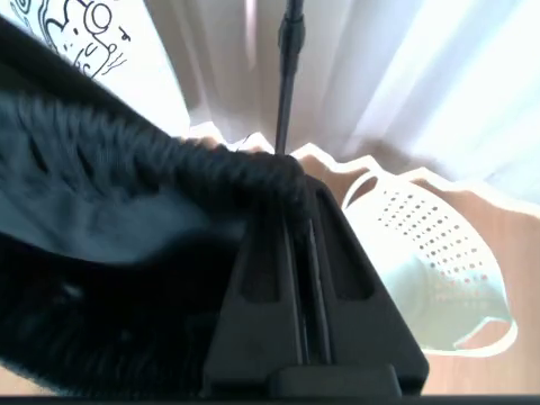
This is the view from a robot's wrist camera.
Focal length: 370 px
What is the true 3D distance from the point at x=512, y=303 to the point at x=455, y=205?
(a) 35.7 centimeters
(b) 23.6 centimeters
(a) 35.7 centimeters

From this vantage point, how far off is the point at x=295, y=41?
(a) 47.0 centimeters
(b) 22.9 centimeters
(a) 47.0 centimeters

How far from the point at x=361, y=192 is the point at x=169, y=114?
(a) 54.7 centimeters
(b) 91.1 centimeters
(a) 54.7 centimeters

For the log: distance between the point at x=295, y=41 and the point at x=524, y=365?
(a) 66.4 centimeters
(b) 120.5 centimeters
(b) 120.5 centimeters

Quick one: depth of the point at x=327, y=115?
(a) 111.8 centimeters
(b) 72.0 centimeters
(a) 111.8 centimeters

